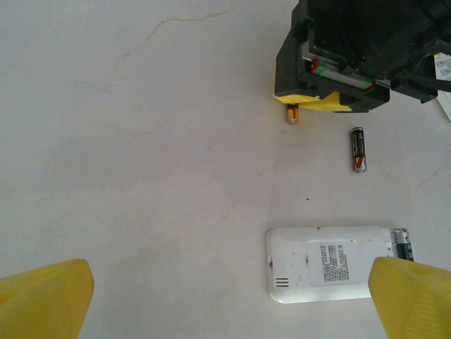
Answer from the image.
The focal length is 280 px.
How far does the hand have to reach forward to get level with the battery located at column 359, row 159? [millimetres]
approximately 159 millimetres

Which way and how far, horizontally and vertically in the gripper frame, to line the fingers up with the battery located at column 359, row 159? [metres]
0.12 metres right, 0.03 metres down

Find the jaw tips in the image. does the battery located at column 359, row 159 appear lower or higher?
higher

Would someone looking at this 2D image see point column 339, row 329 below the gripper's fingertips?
yes

